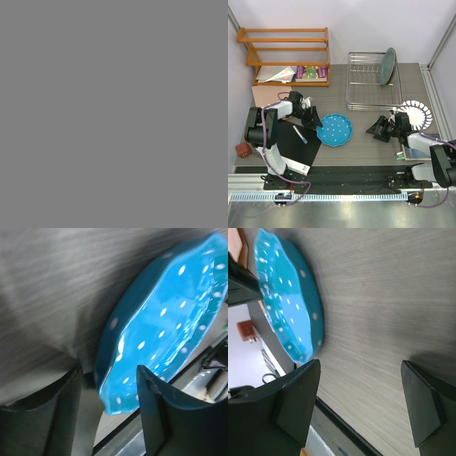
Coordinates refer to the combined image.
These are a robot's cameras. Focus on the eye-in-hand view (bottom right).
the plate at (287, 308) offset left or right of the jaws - Left by 12.5 cm.
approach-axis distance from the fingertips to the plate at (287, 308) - 15.7 cm.
